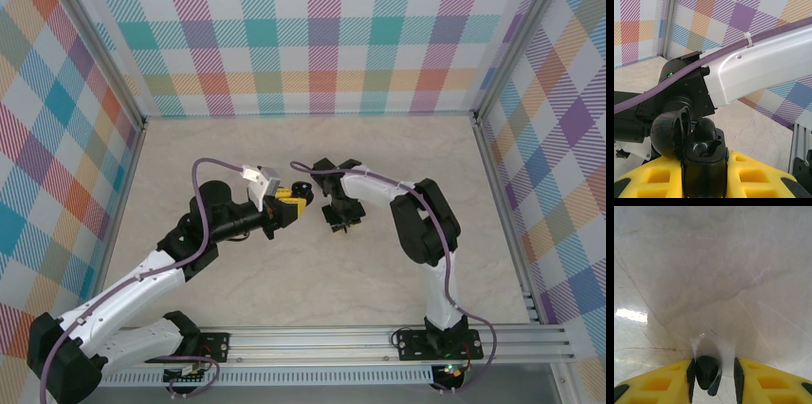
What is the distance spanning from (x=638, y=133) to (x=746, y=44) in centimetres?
17.6

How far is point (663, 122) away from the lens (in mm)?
75

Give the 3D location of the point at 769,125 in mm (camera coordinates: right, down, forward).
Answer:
(220, 104, 645)

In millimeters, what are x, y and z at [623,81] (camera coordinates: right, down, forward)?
(-329, -63, 572)

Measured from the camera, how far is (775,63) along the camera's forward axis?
176 mm

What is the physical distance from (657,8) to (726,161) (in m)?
0.807

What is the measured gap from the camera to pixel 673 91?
0.171m

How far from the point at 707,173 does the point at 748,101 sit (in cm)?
73.2

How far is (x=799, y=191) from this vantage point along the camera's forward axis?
0.185ft

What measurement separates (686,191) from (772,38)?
0.170m

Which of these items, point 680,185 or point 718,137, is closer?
point 680,185

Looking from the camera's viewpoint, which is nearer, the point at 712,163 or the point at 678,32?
the point at 712,163

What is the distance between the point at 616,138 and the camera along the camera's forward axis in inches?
8.21

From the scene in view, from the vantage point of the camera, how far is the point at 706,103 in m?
0.185

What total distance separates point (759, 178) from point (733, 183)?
1.4 centimetres

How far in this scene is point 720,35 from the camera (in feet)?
2.362

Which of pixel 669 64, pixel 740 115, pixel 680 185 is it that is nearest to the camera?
pixel 680 185

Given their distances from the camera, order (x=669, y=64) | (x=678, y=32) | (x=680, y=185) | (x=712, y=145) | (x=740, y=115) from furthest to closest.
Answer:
(x=678, y=32) > (x=740, y=115) > (x=669, y=64) > (x=712, y=145) > (x=680, y=185)

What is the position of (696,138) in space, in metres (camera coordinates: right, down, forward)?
(-0.009, 0.022, 0.089)

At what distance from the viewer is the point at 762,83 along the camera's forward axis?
0.618 ft

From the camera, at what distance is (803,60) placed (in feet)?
0.583

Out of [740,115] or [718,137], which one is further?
[740,115]

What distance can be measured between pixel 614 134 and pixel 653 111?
0.062m
